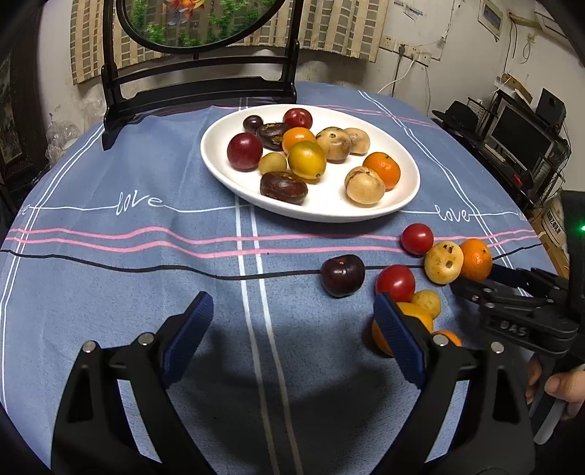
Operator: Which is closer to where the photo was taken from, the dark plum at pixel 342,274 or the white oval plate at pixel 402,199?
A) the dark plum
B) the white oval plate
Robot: A
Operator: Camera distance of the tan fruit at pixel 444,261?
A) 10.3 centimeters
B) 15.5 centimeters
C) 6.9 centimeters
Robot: B
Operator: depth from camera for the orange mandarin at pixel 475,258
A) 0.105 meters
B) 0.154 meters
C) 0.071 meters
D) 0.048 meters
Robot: B
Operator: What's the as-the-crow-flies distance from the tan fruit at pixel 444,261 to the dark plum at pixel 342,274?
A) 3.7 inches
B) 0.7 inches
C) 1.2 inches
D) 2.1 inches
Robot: A
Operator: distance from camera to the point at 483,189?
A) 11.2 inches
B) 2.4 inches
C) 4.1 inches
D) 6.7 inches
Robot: A
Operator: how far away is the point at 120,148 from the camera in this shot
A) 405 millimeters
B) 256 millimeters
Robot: B
